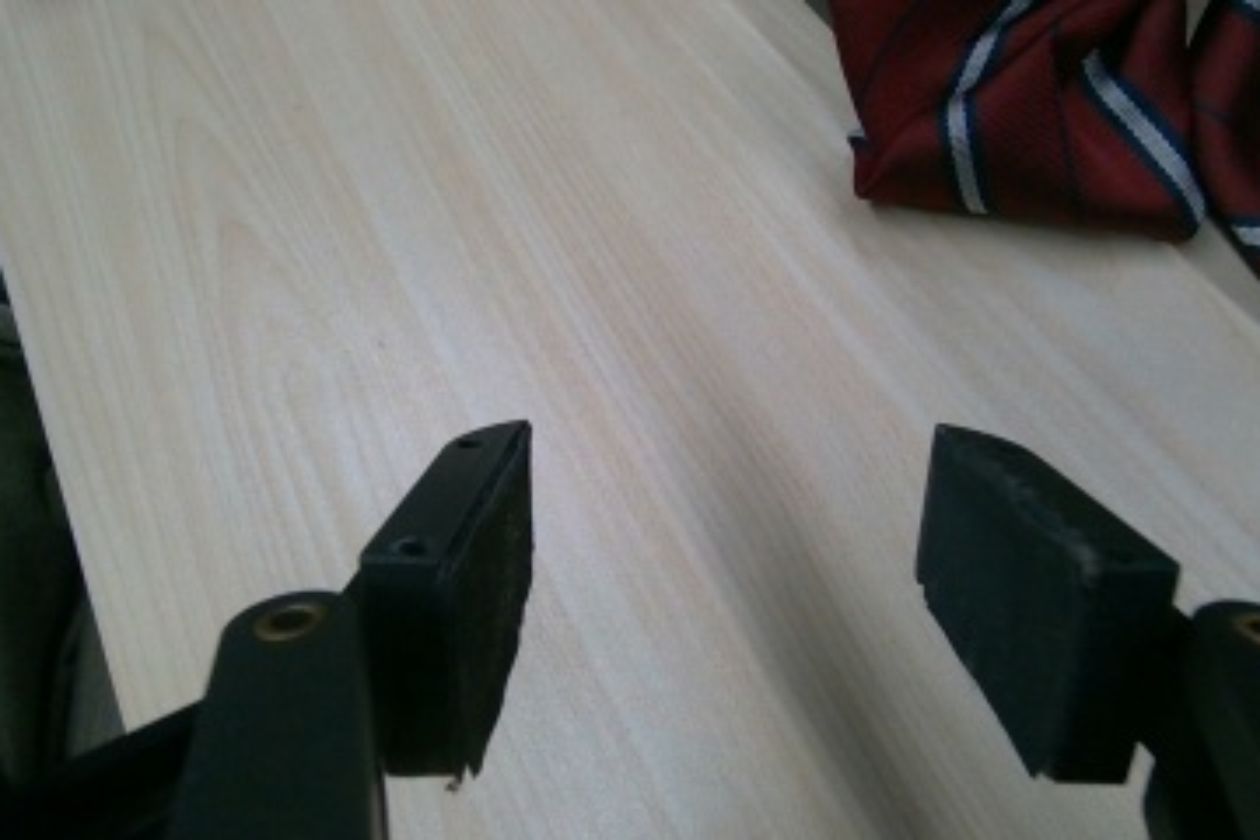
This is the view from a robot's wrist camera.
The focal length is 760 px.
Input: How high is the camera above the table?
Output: around 160 mm
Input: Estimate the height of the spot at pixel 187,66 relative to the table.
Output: around 0 mm
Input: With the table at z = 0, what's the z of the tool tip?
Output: around 50 mm
